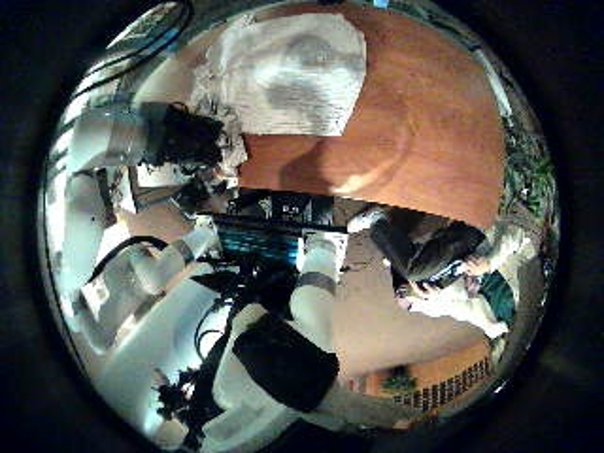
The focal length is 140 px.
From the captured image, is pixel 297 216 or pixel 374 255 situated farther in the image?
pixel 374 255

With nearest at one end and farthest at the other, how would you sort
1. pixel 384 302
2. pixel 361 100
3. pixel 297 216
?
1. pixel 361 100
2. pixel 297 216
3. pixel 384 302

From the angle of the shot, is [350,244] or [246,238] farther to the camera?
[350,244]

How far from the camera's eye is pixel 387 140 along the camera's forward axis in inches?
8.89

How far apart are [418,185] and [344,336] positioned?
2.43 meters

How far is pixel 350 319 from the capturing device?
61.28 inches

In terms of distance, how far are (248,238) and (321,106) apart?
442mm

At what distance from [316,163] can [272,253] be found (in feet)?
1.08

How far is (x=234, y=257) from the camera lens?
0.55 meters

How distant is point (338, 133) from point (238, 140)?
0.22m

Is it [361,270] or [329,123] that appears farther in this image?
[361,270]

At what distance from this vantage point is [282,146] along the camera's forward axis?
28.7cm

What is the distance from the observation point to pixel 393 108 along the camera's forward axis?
7.65 inches

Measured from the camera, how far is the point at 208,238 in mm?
489

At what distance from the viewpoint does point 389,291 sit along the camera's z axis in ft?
4.08

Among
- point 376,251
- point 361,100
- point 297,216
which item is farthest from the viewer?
point 376,251

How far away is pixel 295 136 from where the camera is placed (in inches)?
10.71

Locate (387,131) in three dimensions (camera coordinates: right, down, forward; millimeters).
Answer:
(178, -180, 218)

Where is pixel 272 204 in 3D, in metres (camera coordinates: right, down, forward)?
(-0.145, -0.108, 0.838)

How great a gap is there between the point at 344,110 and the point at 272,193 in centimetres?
62.4

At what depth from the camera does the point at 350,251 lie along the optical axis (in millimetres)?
1180

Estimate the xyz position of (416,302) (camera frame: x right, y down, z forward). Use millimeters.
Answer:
(601, 404, 519)

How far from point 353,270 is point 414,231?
0.64m
